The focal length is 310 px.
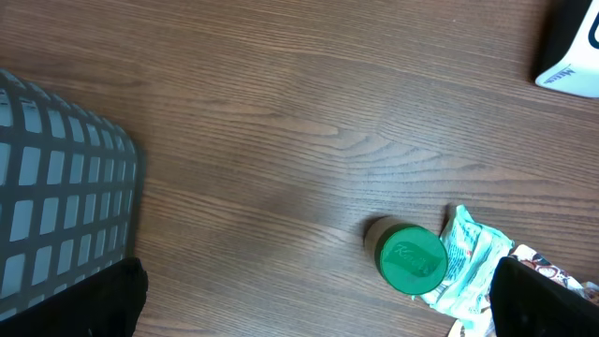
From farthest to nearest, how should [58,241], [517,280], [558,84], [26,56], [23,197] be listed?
1. [26,56]
2. [558,84]
3. [58,241]
4. [23,197]
5. [517,280]

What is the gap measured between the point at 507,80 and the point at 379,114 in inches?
6.58

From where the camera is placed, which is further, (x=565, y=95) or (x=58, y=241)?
(x=565, y=95)

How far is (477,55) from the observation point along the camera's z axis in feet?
1.250

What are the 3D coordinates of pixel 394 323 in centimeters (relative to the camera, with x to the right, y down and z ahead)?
(11.5, 18.9, 37.1)

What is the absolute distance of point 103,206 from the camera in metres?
0.288

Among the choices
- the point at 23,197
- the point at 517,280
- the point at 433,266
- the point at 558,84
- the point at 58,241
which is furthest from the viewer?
the point at 558,84

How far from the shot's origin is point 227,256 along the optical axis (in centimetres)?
38.1

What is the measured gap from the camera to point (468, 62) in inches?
15.00

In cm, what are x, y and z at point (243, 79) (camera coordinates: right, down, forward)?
(-7.3, -11.6, 39.0)

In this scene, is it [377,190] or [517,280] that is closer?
[517,280]

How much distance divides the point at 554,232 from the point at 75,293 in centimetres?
47.4

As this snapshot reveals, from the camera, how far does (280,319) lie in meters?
0.375

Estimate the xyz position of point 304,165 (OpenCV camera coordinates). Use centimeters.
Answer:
(0.5, -0.5, 38.3)

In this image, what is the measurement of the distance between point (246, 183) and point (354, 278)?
0.179 m

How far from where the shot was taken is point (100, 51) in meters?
0.398

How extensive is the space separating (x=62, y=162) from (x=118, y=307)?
0.199 m

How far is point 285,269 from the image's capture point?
378 mm

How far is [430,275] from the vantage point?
0.291 m

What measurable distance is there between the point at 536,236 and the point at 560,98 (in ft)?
0.570

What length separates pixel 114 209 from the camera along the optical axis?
12.26 inches

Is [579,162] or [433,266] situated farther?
[579,162]

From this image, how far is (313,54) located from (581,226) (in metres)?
0.393
